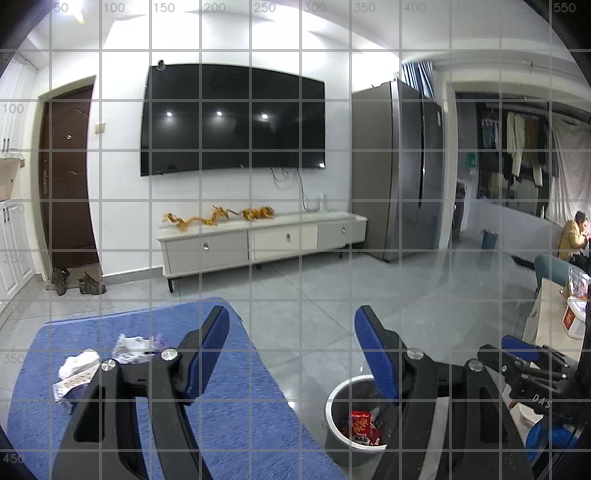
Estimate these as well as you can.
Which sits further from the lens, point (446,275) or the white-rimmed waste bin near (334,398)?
point (446,275)
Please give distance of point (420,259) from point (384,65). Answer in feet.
about 8.2 feet
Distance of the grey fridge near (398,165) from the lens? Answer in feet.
about 5.6 feet
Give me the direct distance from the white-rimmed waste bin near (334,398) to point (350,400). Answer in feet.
about 0.4 feet
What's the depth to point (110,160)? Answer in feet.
about 3.9 feet
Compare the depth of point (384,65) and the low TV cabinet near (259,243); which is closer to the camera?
the low TV cabinet near (259,243)
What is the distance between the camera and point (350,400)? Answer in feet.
about 1.8 feet
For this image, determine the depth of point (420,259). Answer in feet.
about 7.1 feet
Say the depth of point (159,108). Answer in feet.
about 3.9 feet
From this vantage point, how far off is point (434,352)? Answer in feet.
about 3.0 feet
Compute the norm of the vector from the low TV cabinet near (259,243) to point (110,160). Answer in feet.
about 4.5 feet
